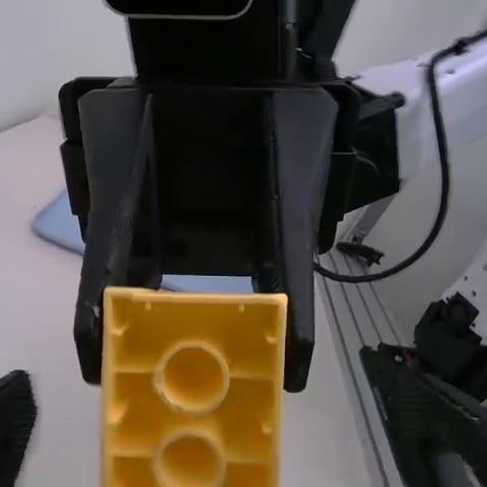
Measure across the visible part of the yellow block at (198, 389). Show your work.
Actual span ≈ 2.9 cm
Endpoints: (102, 386), (281, 392)
Apparent span = √((281 - 102)² + (392 - 386)²) = 179 px
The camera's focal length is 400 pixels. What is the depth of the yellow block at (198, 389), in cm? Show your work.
Distance = focal length · actual span / apparent span = 400 · 2.9 / 179 = 6.5 cm
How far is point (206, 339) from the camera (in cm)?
6.5
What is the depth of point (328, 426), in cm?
47.4
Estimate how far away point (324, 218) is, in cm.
15.1
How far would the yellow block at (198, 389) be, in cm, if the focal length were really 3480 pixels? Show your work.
Distance = focal length · actual span / apparent span = 3480 · 2.9 / 179 = 56.4 cm
